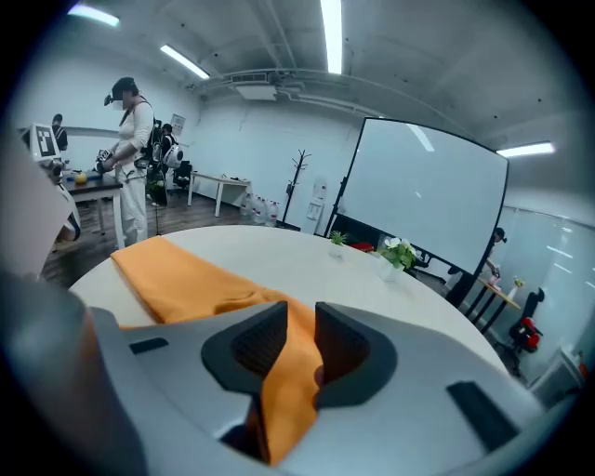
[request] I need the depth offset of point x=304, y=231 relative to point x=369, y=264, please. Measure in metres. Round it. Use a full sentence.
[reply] From the viewpoint, point x=304, y=231 is farther than point x=369, y=264 by approximately 2.4 metres.
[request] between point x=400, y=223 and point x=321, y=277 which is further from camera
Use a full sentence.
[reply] Ranking point x=400, y=223 and point x=321, y=277 by depth, the farther comes out as point x=400, y=223.
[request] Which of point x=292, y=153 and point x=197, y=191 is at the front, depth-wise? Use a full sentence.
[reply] In the comparison between point x=292, y=153 and point x=197, y=191, the closer to the camera is point x=292, y=153.
